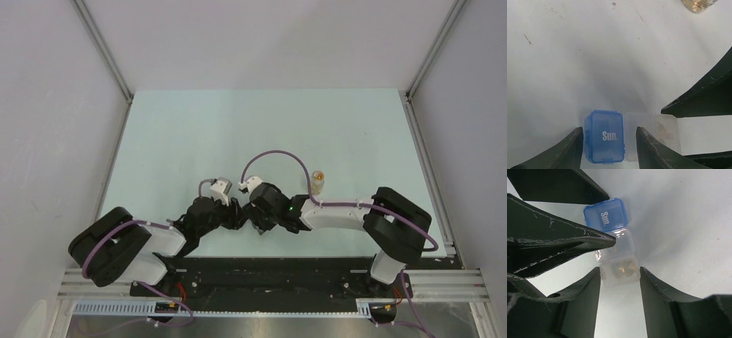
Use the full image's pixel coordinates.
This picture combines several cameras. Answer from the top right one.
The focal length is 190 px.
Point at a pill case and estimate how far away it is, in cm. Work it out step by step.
Location: (606, 142)
Edge pixels: (604, 110), (604, 163)
Span in pixels = 163 - 110 = 53 px
Real span ≈ 4.1 cm
Depth = focal length × real span / span in pixels = 190 × 4.1 / 53 = 14.7 cm
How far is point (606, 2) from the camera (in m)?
0.21
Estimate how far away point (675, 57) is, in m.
0.23
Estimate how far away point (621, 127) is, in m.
0.15
